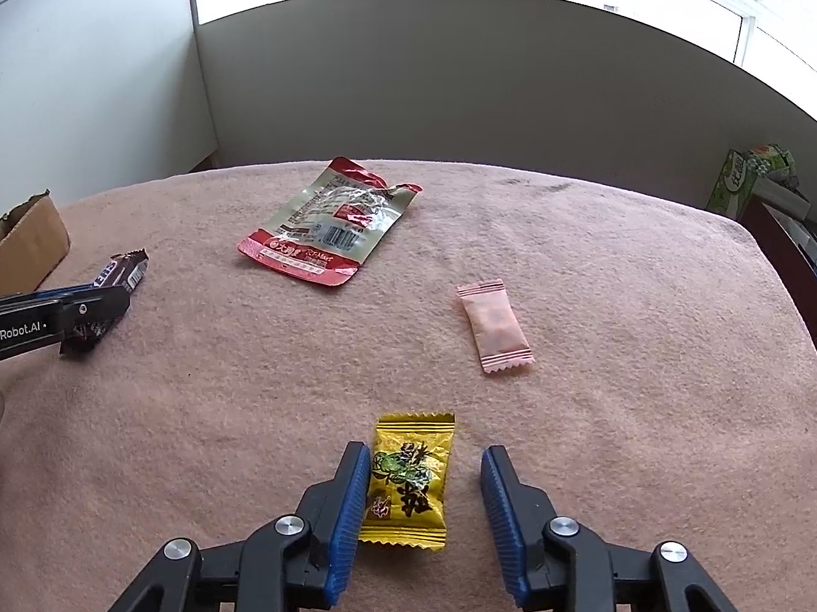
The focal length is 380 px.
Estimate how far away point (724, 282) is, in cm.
19.2
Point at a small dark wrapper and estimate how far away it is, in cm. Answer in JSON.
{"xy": [124, 269], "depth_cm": 17.4}
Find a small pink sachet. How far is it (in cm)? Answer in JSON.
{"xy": [502, 346], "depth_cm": 15.5}
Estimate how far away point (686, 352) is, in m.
0.156
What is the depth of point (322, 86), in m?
0.570
